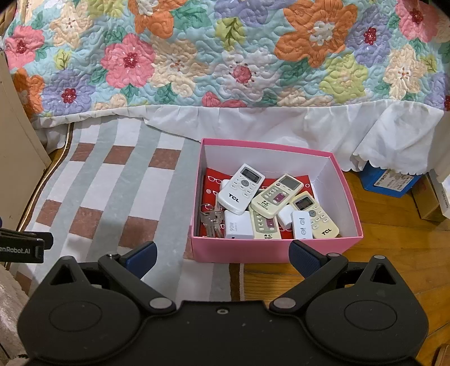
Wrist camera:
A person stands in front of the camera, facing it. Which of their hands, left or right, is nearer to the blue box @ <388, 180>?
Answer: Left
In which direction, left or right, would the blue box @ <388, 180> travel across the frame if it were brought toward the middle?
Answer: Left
